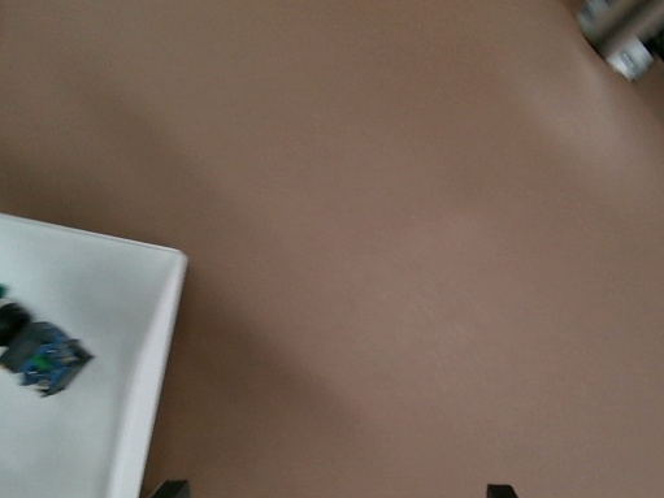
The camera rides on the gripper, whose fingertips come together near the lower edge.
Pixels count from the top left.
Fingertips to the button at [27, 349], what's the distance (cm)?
31.4 centimeters

